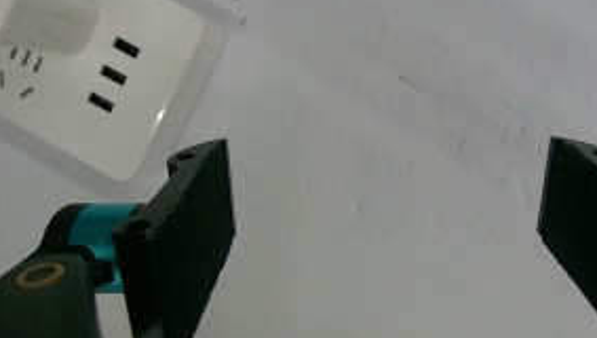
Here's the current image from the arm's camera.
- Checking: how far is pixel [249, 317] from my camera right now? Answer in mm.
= 250
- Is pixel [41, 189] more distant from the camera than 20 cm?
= yes
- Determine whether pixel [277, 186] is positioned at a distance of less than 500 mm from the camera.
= yes
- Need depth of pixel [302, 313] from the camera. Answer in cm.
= 24.5
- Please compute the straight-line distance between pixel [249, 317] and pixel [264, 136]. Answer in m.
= 0.097
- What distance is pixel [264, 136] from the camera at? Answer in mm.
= 235
